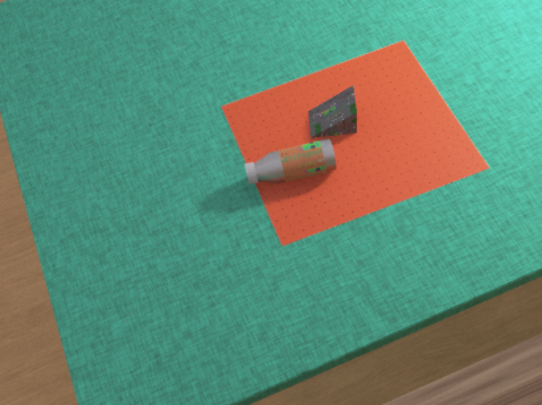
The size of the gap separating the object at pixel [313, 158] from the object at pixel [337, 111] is 2.8 centimeters.
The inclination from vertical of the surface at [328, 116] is 55°.
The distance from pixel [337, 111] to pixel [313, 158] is 9.8 centimeters.
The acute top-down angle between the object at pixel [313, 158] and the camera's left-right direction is 12°.
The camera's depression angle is 58°.
